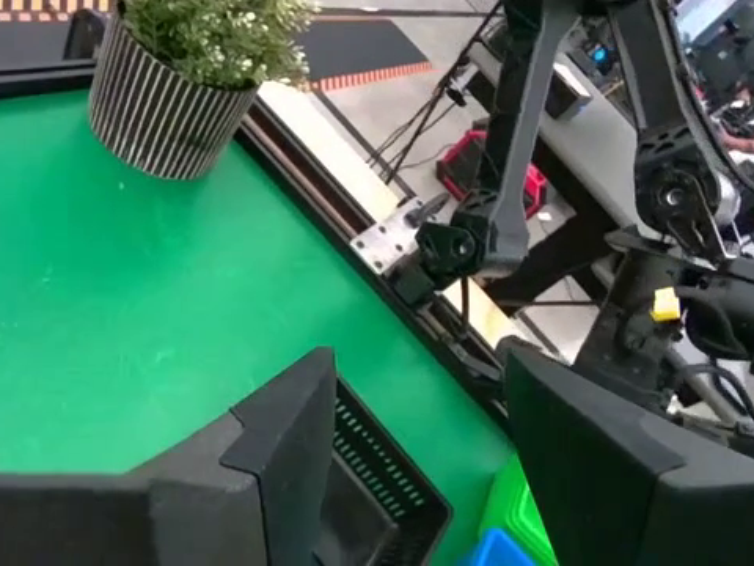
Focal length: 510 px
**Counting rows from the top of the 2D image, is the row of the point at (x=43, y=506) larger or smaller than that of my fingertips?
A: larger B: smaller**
A

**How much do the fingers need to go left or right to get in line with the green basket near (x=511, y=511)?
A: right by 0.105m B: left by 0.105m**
A

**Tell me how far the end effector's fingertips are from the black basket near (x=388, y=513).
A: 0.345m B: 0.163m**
A

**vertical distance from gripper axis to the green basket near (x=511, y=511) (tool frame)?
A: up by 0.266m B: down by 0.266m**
B

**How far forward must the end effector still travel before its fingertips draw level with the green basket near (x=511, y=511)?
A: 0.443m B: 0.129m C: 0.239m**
C

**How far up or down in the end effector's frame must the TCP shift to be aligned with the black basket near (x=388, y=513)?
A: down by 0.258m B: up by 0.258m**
A

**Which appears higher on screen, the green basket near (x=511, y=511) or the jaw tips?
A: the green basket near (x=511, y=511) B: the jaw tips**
B

